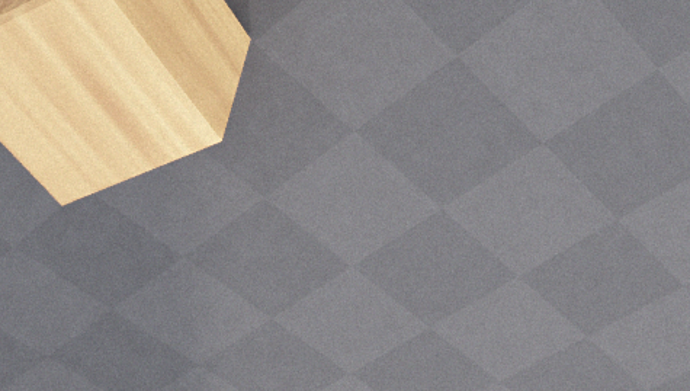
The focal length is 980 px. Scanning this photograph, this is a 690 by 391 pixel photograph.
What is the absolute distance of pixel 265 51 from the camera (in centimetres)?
27.1

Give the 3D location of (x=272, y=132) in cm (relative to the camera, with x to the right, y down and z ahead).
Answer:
(-2.1, -1.8, 28.9)

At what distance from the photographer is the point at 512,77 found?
0.269 meters

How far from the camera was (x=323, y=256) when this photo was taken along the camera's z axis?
1.049ft

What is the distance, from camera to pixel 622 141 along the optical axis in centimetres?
28.0

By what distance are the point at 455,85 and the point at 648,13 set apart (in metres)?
0.055

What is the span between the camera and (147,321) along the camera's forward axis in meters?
0.347

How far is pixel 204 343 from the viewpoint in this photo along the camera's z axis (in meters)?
0.353

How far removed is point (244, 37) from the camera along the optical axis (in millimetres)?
264

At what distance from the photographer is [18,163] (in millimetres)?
305

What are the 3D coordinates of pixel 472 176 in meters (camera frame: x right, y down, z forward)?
(0.039, -0.006, 0.293)
